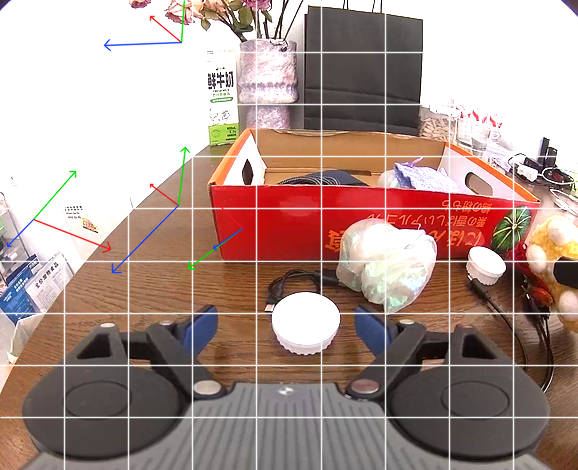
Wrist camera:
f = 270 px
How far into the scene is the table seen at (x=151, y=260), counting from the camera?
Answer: about 9.2 in
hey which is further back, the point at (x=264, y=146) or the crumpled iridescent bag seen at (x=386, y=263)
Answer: the point at (x=264, y=146)
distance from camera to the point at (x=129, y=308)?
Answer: about 7.1 in
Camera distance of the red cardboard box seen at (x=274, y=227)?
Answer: about 8.0 in
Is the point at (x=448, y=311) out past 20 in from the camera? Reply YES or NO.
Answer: NO
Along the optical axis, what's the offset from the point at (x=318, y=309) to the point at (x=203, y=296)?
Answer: about 1.2 in
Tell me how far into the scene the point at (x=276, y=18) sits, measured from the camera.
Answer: about 17.6 in
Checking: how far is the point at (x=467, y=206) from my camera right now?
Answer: about 7.5 in
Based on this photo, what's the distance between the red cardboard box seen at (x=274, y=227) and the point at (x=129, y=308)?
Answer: about 5.2 in
